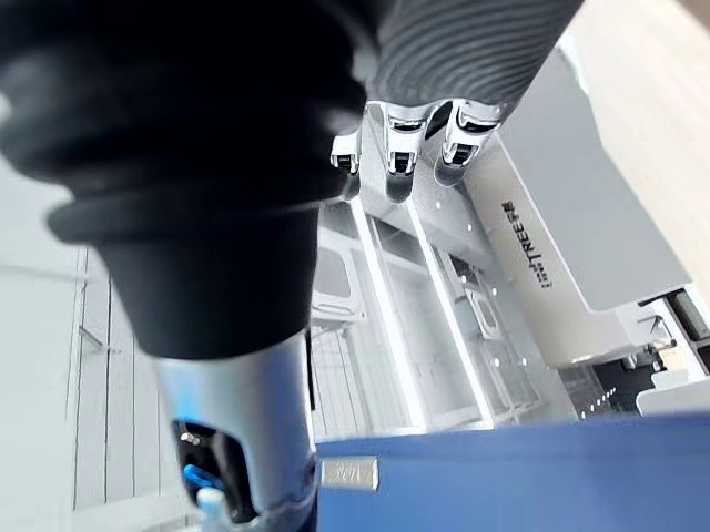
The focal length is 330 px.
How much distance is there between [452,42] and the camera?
0.062m

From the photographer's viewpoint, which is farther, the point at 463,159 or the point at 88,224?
the point at 463,159

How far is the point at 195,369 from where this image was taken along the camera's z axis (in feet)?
0.204

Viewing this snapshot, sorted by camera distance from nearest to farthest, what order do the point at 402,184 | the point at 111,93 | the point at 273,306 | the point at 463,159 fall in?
the point at 111,93 → the point at 273,306 → the point at 463,159 → the point at 402,184

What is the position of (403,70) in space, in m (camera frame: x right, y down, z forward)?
(0.012, -0.043, 0.068)

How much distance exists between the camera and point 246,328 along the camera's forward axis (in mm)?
61

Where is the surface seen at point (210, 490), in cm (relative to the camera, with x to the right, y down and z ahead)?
(-2.8, 4.5, 7.0)

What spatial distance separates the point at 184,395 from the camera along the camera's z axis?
0.064 meters

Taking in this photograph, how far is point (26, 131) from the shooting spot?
0.140 feet

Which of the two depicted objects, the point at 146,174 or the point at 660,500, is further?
the point at 660,500

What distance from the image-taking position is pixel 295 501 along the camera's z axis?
0.076 m

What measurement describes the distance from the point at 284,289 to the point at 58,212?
3.7 centimetres

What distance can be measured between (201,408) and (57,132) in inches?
1.98

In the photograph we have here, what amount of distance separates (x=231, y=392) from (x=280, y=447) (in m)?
0.017

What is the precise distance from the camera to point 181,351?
0.060 m

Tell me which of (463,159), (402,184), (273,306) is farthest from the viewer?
(402,184)

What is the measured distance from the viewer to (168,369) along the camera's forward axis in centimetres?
6.4

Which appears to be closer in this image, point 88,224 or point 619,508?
point 88,224

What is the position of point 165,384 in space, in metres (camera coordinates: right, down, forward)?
(-0.035, 0.021, 0.066)

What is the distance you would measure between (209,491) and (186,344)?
0.035 meters

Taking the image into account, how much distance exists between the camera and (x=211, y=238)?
2.01 inches

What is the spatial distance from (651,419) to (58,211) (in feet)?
0.845

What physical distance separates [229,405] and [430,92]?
79mm
